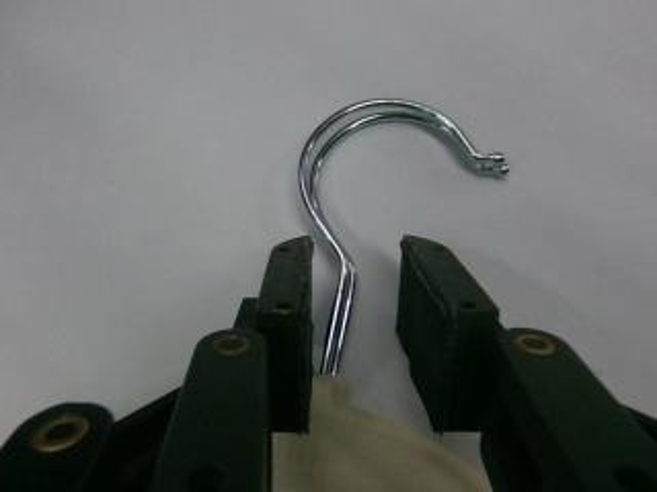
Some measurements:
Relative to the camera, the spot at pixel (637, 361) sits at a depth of 0.106 meters.
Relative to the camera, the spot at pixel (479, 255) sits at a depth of 0.117 meters.
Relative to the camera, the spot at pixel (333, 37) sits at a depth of 0.142 meters.
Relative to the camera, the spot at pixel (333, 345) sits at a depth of 0.110 meters.
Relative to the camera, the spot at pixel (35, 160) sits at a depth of 0.133 meters.
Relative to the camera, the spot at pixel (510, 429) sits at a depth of 0.063 meters.
